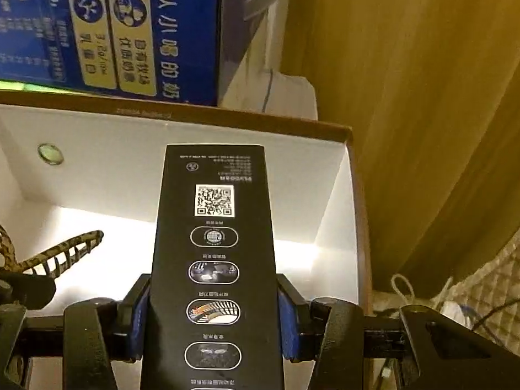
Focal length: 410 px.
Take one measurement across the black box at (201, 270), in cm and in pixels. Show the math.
True size ≈ 3.7 cm
Edge pixels: (152, 271), (275, 270)
Size in the image = sqrt((275 - 152)^2 + (271 - 270)^2) = 123 px
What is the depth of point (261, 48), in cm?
36.1
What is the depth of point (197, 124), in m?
0.238
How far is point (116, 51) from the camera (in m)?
0.241
